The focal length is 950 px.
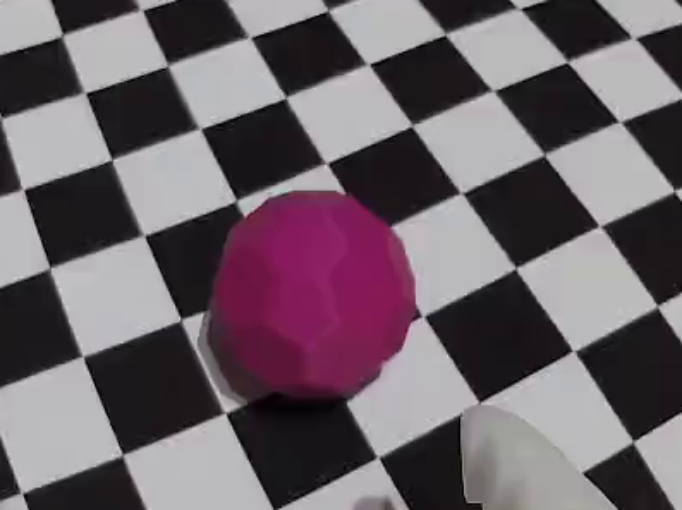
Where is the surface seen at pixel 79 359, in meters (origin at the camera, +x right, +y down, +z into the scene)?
(-0.048, 0.019, 0.167)

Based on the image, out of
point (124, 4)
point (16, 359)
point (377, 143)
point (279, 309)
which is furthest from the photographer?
point (124, 4)

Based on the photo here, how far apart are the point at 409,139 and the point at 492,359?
52 mm

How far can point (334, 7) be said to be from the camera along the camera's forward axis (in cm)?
21.5

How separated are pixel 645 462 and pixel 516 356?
3.1cm

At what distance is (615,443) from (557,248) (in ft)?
0.135

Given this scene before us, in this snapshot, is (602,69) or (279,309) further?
(602,69)

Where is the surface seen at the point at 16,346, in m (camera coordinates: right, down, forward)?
(-0.061, 0.017, 0.166)

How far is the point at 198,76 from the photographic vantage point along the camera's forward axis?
8.04 inches

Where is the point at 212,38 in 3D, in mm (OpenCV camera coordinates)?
(-30, -50, 210)

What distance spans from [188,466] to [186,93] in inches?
3.30

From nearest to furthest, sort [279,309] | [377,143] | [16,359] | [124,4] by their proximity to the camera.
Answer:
[279,309]
[16,359]
[377,143]
[124,4]

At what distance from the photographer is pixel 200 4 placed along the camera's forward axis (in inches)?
8.50

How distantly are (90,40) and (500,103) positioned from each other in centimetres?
9.5

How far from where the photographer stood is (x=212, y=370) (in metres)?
0.168

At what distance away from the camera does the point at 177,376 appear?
167mm

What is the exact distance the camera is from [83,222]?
0.598 feet

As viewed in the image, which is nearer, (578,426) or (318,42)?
(578,426)

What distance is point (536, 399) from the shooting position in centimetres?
16.2

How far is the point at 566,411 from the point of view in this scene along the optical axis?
6.33 inches

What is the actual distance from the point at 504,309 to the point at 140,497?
0.074 metres

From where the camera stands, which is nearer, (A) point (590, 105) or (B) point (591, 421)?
(B) point (591, 421)

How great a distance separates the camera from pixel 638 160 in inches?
7.46
